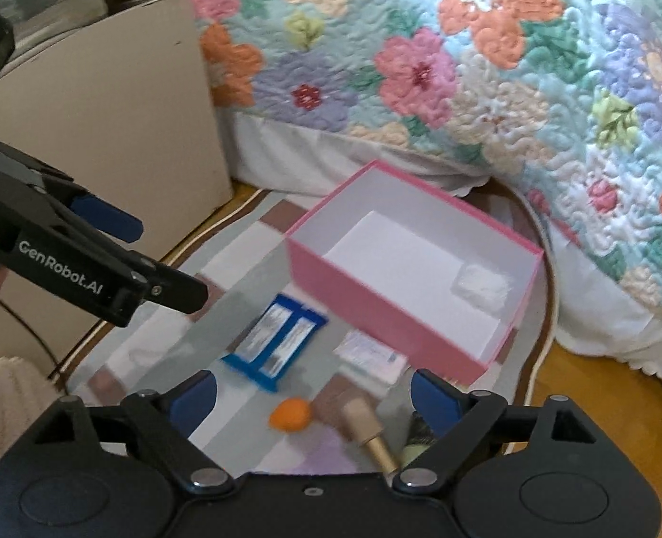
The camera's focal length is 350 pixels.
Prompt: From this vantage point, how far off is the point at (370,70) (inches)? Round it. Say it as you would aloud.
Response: Nineteen inches

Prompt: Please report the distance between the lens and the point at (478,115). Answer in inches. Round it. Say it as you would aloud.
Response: Fifteen inches

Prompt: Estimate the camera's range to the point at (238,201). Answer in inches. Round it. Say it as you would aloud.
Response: Twenty-four inches

